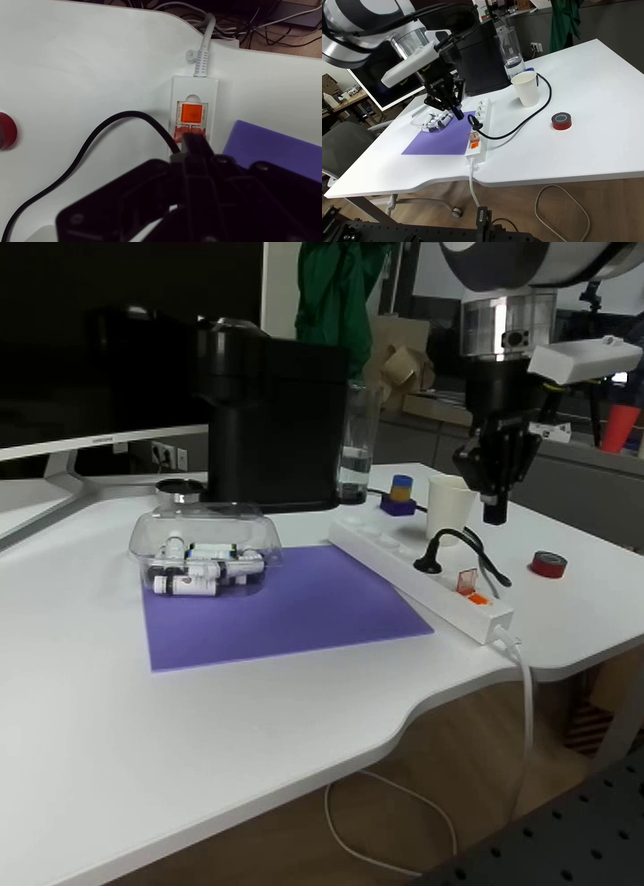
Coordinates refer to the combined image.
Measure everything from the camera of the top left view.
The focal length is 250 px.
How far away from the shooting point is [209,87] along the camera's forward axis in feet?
0.845

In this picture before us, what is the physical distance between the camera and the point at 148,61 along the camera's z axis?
0.294 meters

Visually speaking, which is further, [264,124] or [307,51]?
[307,51]

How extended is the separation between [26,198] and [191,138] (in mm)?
296

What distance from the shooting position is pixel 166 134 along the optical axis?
239 millimetres

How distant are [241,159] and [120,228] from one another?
0.247 metres

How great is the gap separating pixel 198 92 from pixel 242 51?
0.077 metres

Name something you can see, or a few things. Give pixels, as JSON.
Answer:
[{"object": "looped cable", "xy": [79, 157]}]

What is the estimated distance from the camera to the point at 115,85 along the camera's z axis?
302mm

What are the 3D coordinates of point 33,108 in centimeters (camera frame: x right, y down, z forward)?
(-16.7, -1.6, 31.6)

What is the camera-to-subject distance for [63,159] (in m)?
0.326

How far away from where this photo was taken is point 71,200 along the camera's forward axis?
33.7cm

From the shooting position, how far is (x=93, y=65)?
0.984 ft

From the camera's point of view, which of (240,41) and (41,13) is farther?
(240,41)

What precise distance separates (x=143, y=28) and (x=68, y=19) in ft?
0.301

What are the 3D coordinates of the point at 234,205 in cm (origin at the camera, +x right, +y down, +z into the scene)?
(2.9, 3.3, 9.9)

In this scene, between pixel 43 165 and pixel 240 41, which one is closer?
pixel 43 165

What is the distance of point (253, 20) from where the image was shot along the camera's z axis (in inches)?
38.00
